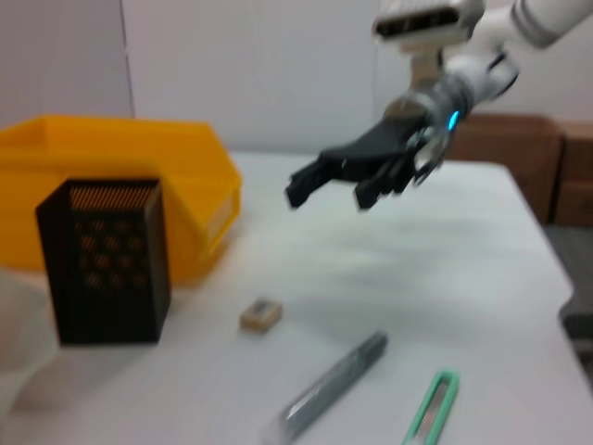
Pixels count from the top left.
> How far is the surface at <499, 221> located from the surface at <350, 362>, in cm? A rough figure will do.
35 cm
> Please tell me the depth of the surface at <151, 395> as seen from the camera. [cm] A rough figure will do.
37 cm
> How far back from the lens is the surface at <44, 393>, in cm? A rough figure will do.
37 cm
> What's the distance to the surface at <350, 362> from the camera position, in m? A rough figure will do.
0.38 m
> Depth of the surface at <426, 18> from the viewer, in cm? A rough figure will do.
47 cm
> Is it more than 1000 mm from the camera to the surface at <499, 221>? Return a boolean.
false
